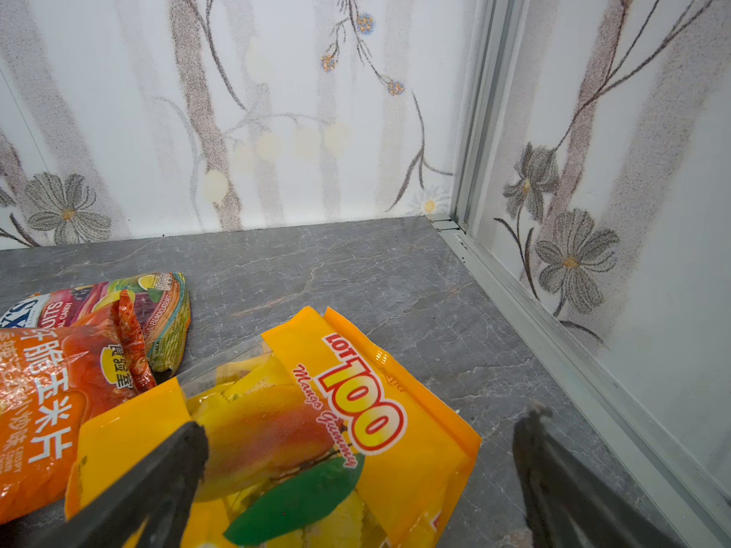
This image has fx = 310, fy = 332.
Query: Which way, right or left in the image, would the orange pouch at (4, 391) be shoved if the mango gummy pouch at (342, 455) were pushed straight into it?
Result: left
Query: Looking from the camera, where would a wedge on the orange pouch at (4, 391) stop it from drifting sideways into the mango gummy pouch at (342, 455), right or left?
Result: right
